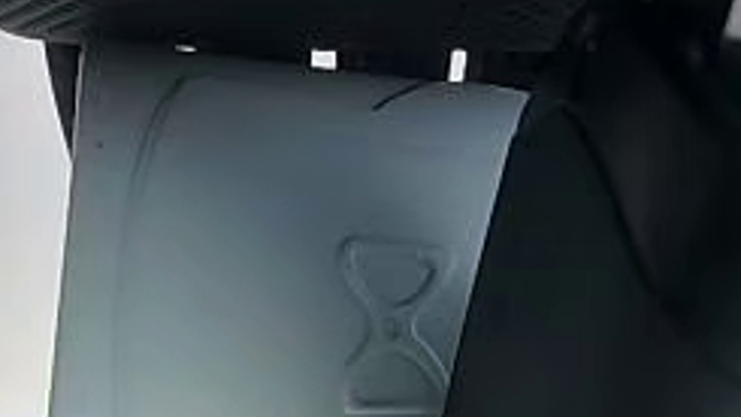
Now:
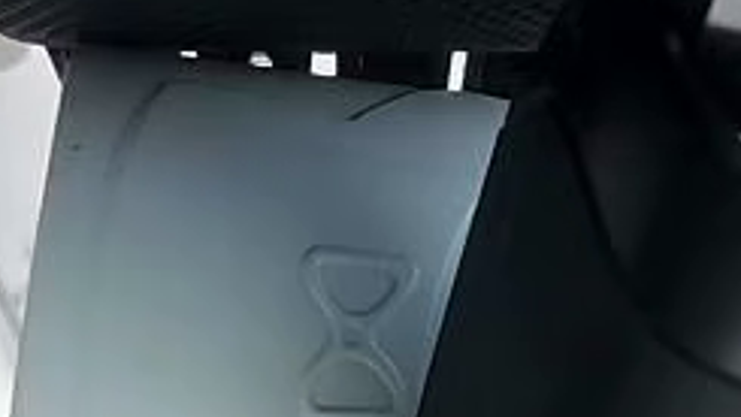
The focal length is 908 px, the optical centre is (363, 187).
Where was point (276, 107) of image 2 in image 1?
moved
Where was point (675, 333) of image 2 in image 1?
on the gripper
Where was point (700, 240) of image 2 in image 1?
on the gripper
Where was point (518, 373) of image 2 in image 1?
on the gripper
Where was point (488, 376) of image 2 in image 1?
on the gripper
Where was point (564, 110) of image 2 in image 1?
on the gripper
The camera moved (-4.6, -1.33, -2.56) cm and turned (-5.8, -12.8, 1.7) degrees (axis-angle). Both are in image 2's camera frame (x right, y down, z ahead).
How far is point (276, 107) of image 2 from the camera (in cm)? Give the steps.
In image 1: it moved, so can't triangulate
Depth by eye ≈ 8.9 cm
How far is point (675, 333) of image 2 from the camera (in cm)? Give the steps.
In image 1: it moves with the camera, so can't triangulate
Depth by eye ≈ 5.6 cm
